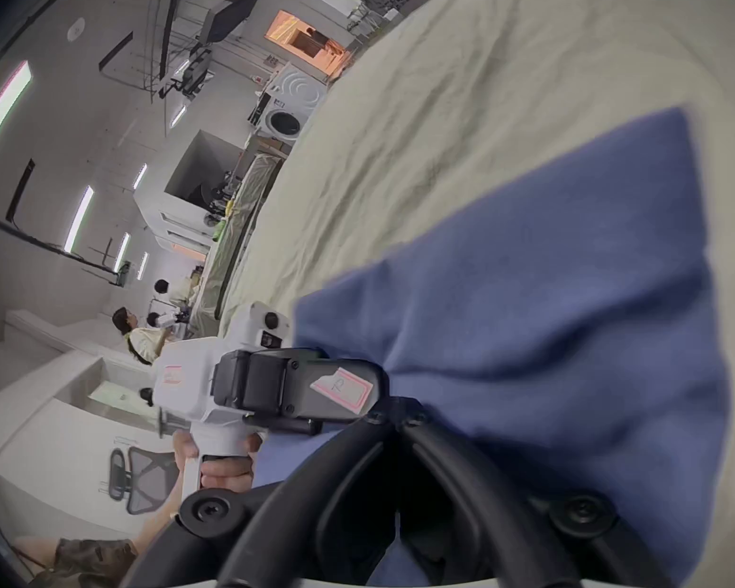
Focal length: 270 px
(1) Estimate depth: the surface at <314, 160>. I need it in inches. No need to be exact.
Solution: Approximately 20 inches.
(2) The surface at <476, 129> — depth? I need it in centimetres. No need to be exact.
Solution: Roughly 16 centimetres.
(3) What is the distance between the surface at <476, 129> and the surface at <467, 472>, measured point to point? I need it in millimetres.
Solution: I get 201 millimetres.
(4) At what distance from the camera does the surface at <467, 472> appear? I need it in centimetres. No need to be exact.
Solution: It's roughly 6 centimetres from the lens.
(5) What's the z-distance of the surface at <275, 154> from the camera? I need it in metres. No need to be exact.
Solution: It's about 2.98 metres away.
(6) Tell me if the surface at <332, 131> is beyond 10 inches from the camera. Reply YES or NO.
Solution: YES
